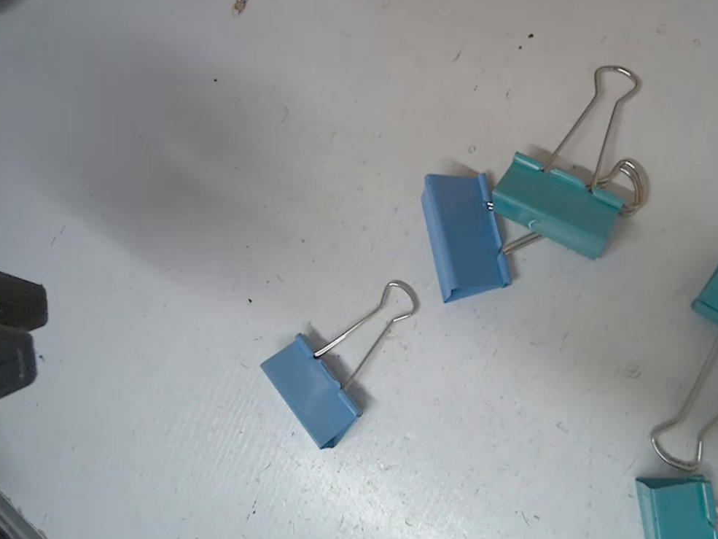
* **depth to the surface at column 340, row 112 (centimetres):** 26.0
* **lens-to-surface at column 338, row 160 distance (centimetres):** 25.6
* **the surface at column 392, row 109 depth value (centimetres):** 25.0
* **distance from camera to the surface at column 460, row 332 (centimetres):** 22.0
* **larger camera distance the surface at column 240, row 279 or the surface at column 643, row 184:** surface at column 240, row 279
